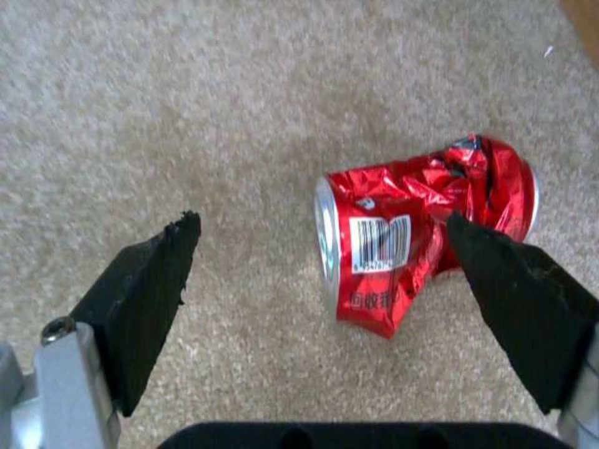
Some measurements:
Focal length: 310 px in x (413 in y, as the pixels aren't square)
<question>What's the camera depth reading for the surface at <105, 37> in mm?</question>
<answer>213</answer>
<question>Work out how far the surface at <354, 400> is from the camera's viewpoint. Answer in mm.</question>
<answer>166</answer>
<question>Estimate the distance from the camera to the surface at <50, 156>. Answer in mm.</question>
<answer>183</answer>
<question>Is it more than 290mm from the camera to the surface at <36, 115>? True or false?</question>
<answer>false</answer>
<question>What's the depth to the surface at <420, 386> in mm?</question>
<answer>173</answer>
